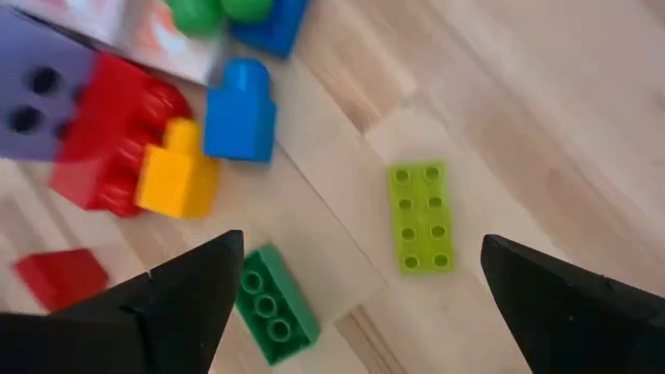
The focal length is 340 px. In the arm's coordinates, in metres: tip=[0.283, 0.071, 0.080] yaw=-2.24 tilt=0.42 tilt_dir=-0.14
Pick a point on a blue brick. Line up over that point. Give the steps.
Blue brick: at (239, 110)
Going straight down, the gripper lands at: (386, 219)
Error right in the image: about -0.080 m
Error up in the image: about 0.062 m
Image right, in the arm's axes = (cos(yaw), sin(yaw)) = (cos(-2.24), sin(-2.24)) = (-0.620, -0.784)
Image up, in the arm's axes = (-sin(yaw), cos(yaw)) = (0.784, -0.620)
Move = error right * image right + error up * image up = -0.080 * (-0.620, -0.784) + 0.062 * (0.784, -0.620) = (0.098, 0.024) m
Target = tip + move = (0.283, 0.071) + (0.098, 0.024) = (0.381, 0.095) m
Distance to move = sqrt(0.098^2 + 0.024^2) = 0.101 m
Lined up before moving (within 0.02 m)? 0.101 >= 0.02, so no
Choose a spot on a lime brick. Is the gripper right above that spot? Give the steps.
Lime brick: at (422, 216)
Going straight down, the gripper lands at: (386, 219)
Error right in the image: about 0.020 m
Error up in the image: about 0.003 m
Image right, in the arm's axes = (cos(yaw), sin(yaw)) = (cos(-2.24), sin(-2.24)) = (-0.620, -0.784)
Image up, in the arm's axes = (-sin(yaw), cos(yaw)) = (0.784, -0.620)
Move = error right * image right + error up * image up = 0.020 * (-0.620, -0.784) + 0.003 * (0.784, -0.620) = (-0.010, -0.018) m
Target = tip + move = (0.283, 0.071) + (-0.010, -0.018) = (0.273, 0.053) m
Distance to move = sqrt((-0.010)^2 + (-0.018)^2) = 0.021 m
Lined up (within 0.02 m)? 0.021 >= 0.02, so no
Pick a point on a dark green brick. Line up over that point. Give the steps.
Dark green brick: at (272, 306)
Going straight down, the gripper lands at: (386, 219)
Error right in the image: about -0.064 m
Error up in the image: about -0.051 m
Image right, in the arm's axes = (cos(yaw), sin(yaw)) = (cos(-2.24), sin(-2.24)) = (-0.620, -0.784)
Image up, in the arm's axes = (-sin(yaw), cos(yaw)) = (0.784, -0.620)
Move = error right * image right + error up * image up = -0.064 * (-0.620, -0.784) + (-0.051) * (0.784, -0.620) = (0.000, 0.082) m
Target = tip + move = (0.283, 0.071) + (0.000, 0.082) = (0.283, 0.153) m
Distance to move = sqrt(0.000^2 + 0.082^2) = 0.082 m
Lined up before moving (within 0.02 m)? 0.082 >= 0.02, so no
